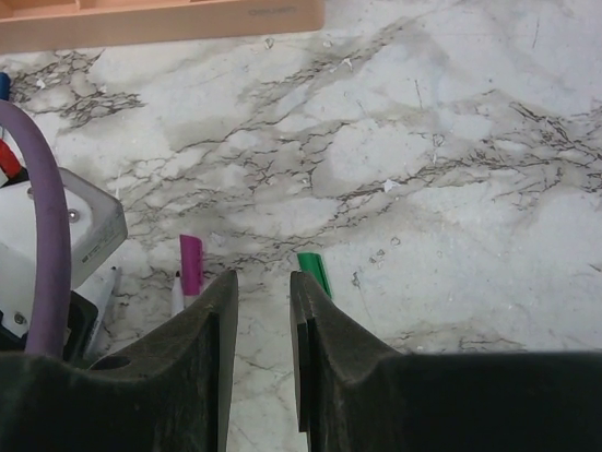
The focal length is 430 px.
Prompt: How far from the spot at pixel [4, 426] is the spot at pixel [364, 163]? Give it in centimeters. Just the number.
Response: 27.3

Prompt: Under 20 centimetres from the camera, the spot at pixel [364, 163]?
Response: no

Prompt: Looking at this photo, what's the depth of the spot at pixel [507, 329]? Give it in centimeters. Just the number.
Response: 26.9

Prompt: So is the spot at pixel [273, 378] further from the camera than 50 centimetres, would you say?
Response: no

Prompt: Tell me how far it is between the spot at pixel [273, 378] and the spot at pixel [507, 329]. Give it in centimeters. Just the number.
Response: 15.1

